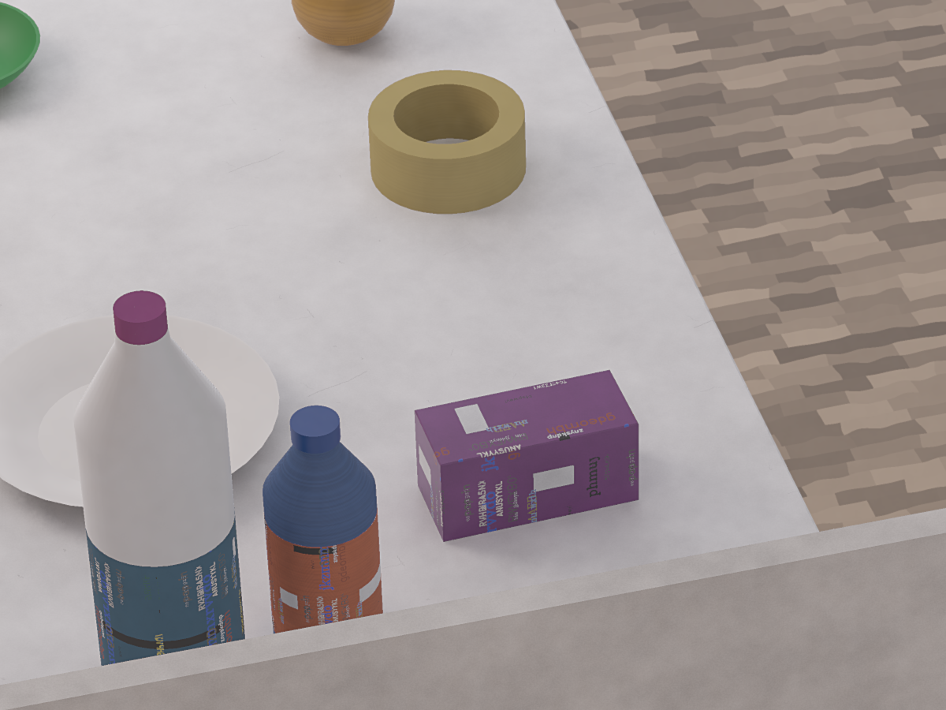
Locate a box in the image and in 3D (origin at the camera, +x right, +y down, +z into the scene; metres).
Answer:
(527,455), at (0.035, 0.064, 2.520)

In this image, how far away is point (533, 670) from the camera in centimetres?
217.9

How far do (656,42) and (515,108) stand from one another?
173.7cm

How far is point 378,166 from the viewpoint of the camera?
9.311 feet

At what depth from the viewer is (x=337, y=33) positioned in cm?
296.8

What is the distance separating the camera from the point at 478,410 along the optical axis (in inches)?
100.24

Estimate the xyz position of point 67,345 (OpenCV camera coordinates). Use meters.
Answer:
(-0.275, -0.006, 2.689)

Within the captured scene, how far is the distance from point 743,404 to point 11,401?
489 mm

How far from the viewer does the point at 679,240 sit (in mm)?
4260

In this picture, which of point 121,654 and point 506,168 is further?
point 506,168

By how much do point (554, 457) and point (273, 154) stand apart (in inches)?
18.31

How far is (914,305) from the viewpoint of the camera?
4157 mm

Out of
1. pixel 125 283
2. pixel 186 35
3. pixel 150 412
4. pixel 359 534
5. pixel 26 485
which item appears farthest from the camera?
pixel 186 35

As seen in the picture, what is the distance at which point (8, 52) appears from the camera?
2.993m

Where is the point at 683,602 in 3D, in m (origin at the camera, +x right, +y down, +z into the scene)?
(0.115, 0.136, 2.175)

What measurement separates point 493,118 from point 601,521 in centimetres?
42.1

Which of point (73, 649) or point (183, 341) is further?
point (183, 341)

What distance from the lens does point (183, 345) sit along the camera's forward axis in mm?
2689
